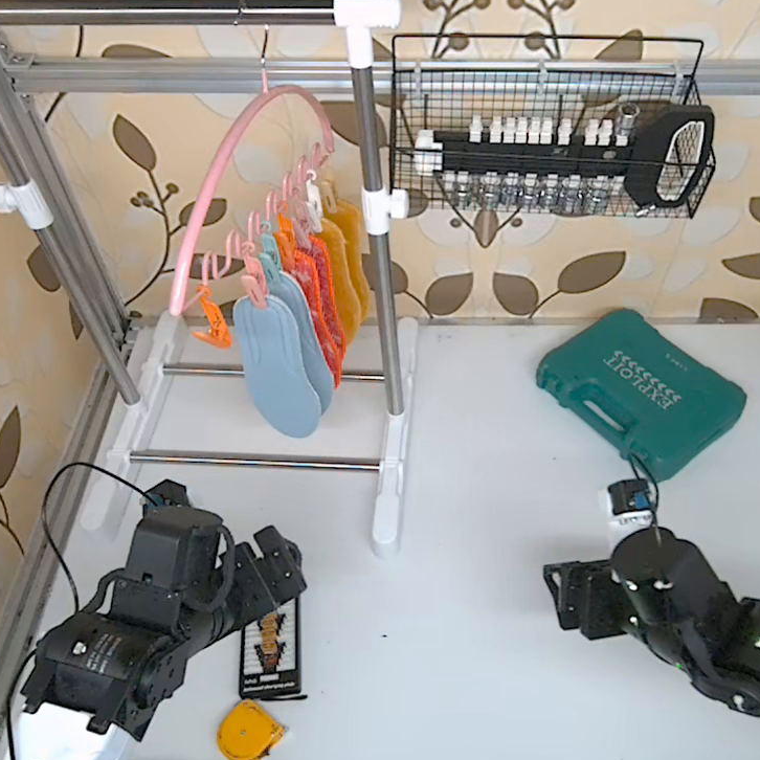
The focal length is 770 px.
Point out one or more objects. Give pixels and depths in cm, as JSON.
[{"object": "yellow tape measure", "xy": [246, 735], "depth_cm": 82.4}]
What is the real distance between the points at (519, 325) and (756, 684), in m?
0.766
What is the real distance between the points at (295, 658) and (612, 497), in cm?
41.4
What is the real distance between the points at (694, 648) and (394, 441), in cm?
53.2
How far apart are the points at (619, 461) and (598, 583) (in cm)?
38.1
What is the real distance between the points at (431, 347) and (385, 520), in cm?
33.0
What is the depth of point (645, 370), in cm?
109.3
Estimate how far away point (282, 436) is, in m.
0.943
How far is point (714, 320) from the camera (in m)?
1.260
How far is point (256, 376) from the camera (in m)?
0.853
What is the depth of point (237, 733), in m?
0.825
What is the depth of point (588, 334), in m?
1.165
